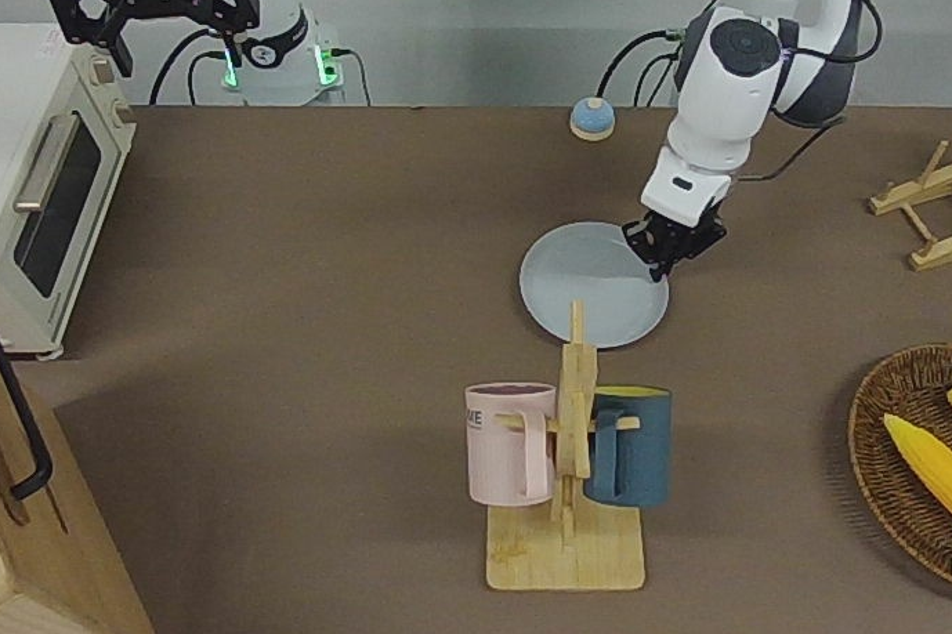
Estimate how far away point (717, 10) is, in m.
0.89
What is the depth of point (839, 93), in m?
0.87
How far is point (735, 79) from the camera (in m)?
0.80
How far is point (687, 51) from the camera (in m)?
0.87
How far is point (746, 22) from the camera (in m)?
0.82
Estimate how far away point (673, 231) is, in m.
0.99
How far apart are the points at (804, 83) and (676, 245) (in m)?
0.25
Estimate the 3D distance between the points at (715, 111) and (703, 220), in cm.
16.3
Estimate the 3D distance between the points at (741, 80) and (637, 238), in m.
0.26
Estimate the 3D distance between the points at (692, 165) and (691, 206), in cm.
4.4
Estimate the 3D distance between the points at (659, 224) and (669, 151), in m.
0.11
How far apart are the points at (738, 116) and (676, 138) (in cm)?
7.9
